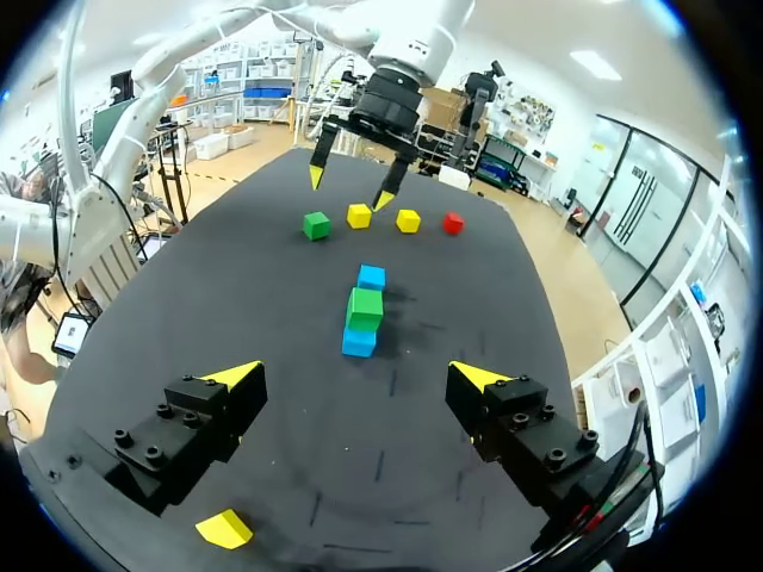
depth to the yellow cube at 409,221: 17 inches
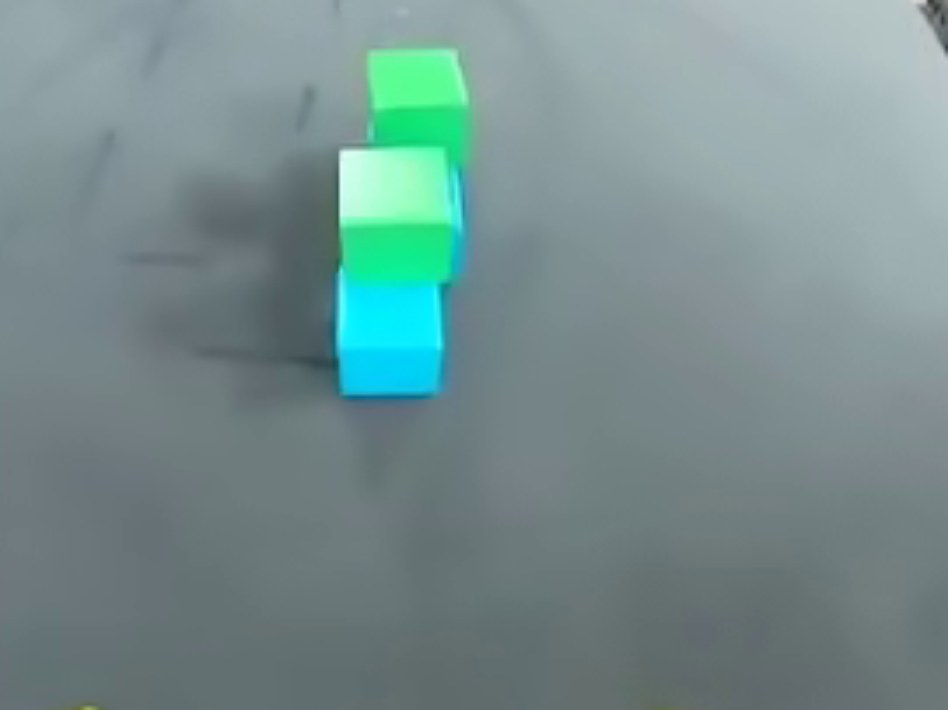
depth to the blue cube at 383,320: 8 inches
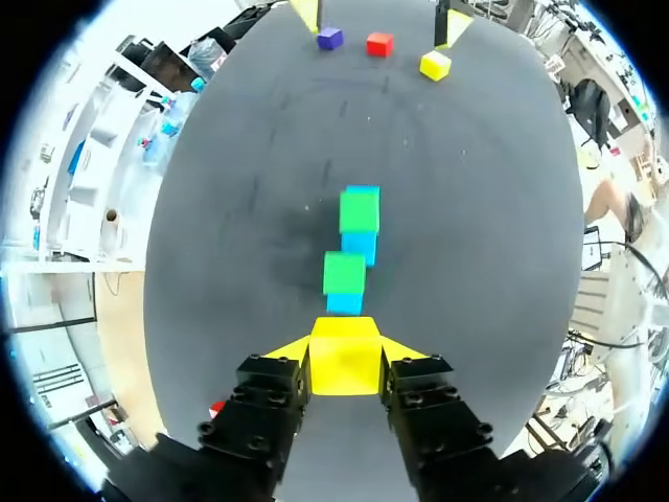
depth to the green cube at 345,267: 6 inches
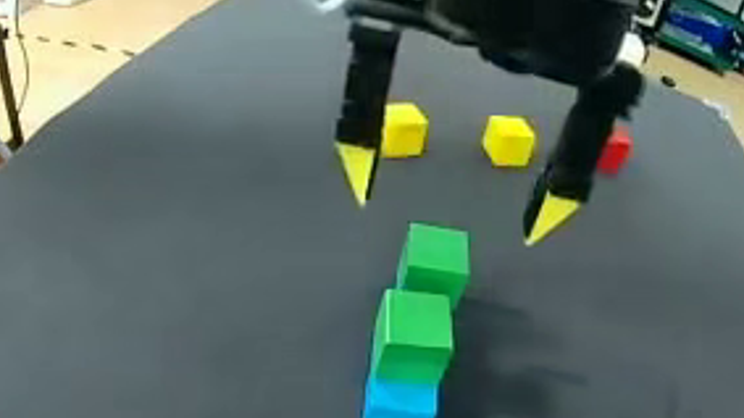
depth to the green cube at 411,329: 9 inches
